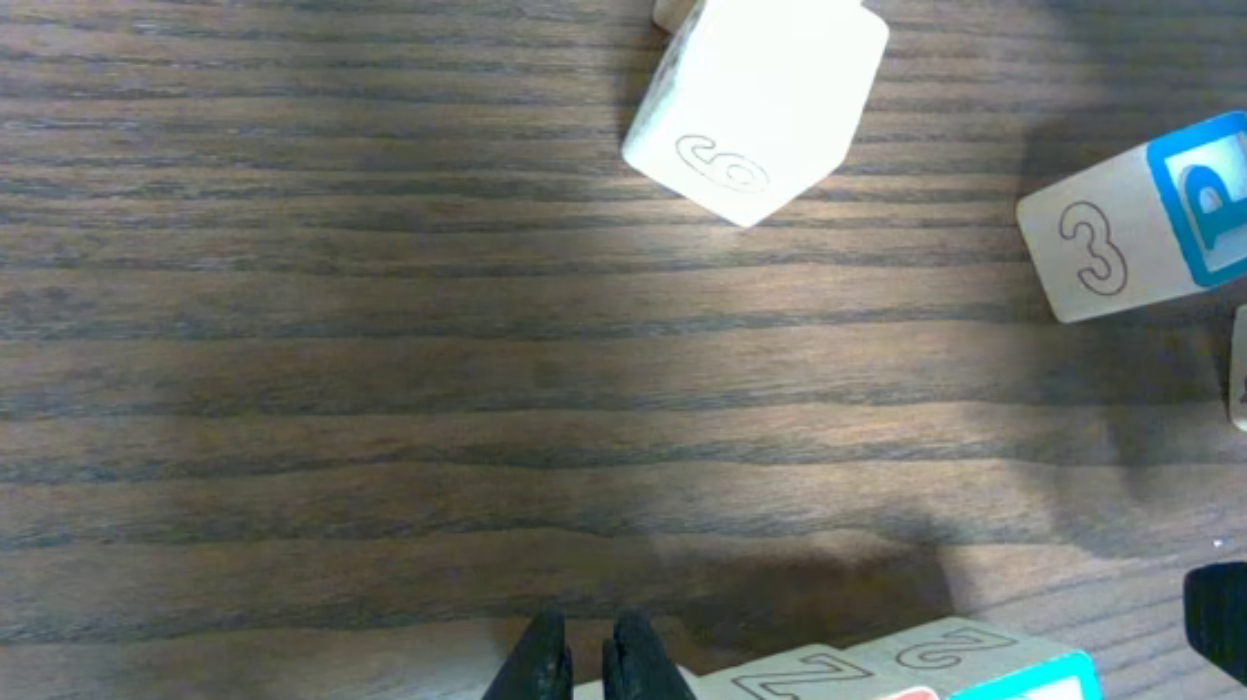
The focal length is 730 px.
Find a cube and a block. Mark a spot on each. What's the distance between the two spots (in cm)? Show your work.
Cube: pixel (1014, 681), depth ≈ 11.3 cm
Block: pixel (1159, 225), depth ≈ 13.3 cm
Offset in the image plane ≈ 8.6 cm
Depth offset = 13.3 - 11.3 = 2.0 cm
Total distance = √(offset in the image plane² + depth offset²) = √(8.6² + 2.0²) = 8.8 cm
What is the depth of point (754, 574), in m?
0.14
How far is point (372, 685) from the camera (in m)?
0.12
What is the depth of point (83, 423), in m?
0.11
